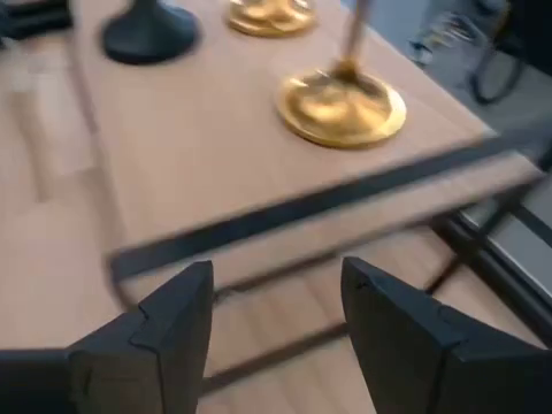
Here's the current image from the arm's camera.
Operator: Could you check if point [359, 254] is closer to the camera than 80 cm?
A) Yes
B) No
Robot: A
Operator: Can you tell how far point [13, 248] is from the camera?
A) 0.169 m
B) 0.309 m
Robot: B
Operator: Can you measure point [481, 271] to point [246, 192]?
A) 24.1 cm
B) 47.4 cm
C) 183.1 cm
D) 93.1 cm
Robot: A
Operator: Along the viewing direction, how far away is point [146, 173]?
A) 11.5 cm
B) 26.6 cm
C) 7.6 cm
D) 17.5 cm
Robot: D
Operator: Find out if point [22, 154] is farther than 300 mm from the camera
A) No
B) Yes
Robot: B
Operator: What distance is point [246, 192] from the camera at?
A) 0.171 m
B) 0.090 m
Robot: A
